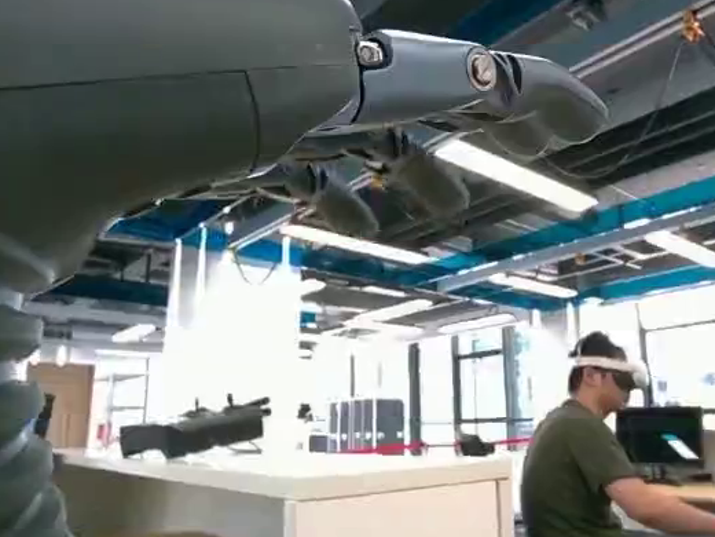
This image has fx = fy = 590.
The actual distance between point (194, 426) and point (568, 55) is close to 233.5 centimetres.
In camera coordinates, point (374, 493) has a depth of 41.9 centimetres.
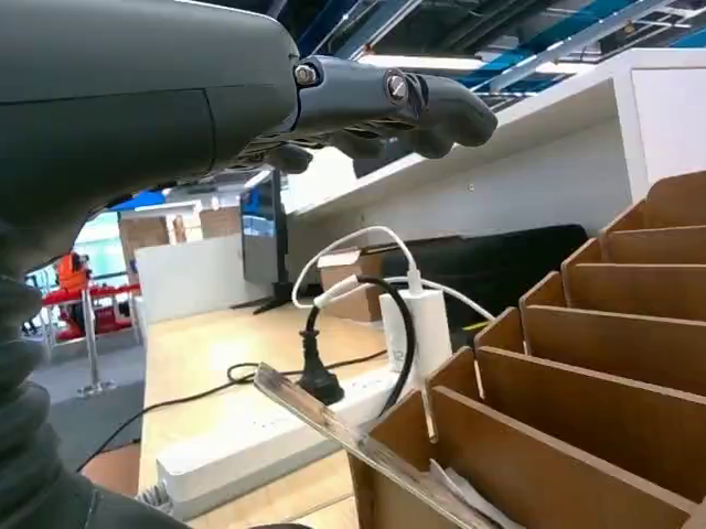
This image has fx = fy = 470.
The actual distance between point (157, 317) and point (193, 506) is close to 133.0 centimetres.
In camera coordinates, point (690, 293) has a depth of 14.5 centimetres.
